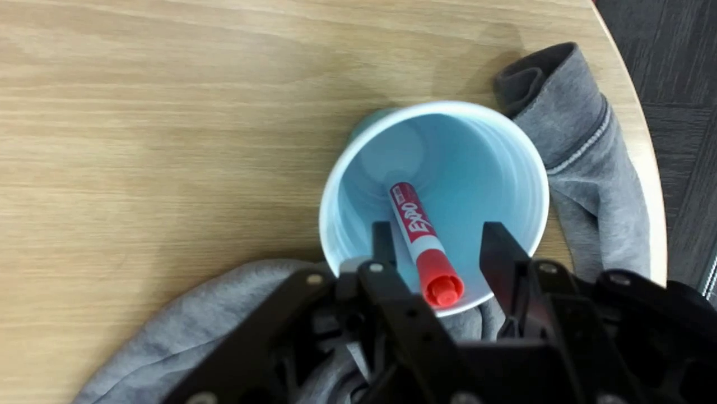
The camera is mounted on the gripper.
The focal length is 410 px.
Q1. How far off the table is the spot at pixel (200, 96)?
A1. about 0.0 cm

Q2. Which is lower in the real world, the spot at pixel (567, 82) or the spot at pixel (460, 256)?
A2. the spot at pixel (567, 82)

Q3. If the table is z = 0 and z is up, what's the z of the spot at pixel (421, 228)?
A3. about 8.1 cm

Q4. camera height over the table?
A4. about 27.4 cm

